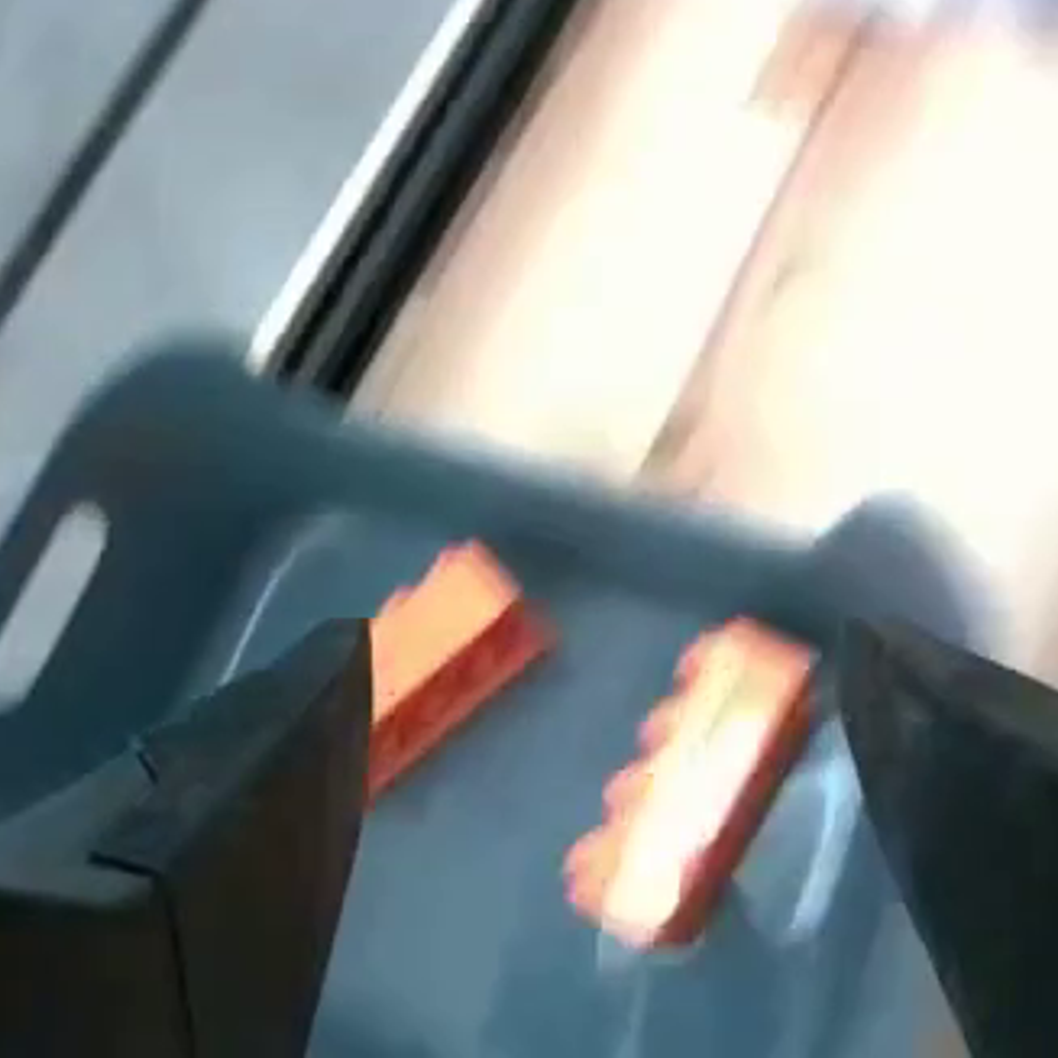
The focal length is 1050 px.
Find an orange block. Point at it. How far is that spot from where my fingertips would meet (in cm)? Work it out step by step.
Where the fingertips would meet: pixel (604, 669), depth ≈ 11.0 cm
Orange block: pixel (726, 732), depth ≈ 21.4 cm
Ahead = object depth - fingertip depth = 21.4 - 11.0 = 10.4 cm
Right of the fingertips ≈ 3.5 cm
Down from the fingertips ≈ 3.1 cm
Straight-line distance = sqrt(ahead^2 + right^2 + down^2) = sqrt(10.4^2 + 3.5^2 + 3.1^2) = 11.4 cm
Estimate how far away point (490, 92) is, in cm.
33.7
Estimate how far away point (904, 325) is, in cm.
27.5
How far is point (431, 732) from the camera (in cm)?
25.4
